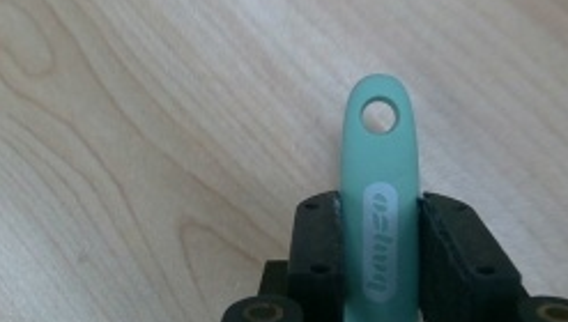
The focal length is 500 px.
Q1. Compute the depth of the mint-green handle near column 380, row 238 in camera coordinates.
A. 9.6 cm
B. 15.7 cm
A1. A

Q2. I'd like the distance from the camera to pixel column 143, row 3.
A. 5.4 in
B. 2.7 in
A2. A

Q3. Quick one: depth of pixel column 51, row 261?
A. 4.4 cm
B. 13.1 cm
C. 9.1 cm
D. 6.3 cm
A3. B

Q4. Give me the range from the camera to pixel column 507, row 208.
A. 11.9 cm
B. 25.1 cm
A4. A

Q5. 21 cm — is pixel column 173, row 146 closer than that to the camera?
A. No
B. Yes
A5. B

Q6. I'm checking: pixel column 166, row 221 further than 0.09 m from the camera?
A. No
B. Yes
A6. B

